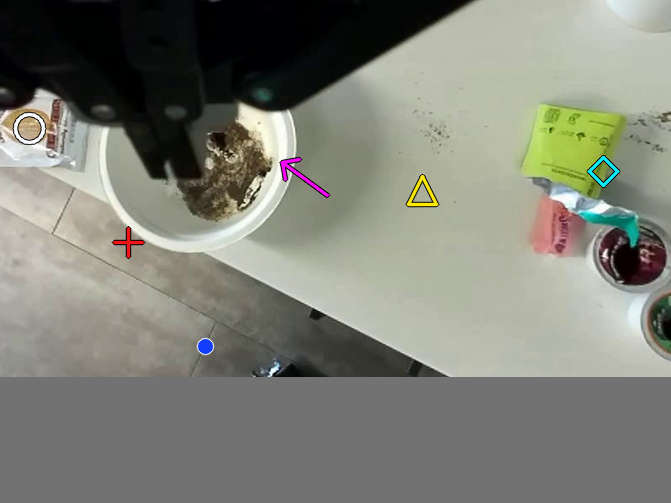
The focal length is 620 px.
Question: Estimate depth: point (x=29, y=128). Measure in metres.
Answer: 0.520 m

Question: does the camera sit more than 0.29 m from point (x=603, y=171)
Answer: yes

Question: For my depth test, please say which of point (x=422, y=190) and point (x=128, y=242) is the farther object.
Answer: point (x=128, y=242)

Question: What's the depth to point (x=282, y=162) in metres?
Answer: 0.447 m

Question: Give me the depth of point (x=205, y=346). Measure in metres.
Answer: 1.362 m

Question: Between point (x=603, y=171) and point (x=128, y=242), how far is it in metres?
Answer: 1.184 m

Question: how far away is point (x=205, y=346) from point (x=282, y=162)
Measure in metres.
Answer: 1.019 m

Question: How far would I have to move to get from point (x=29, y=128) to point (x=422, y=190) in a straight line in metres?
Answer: 0.338 m

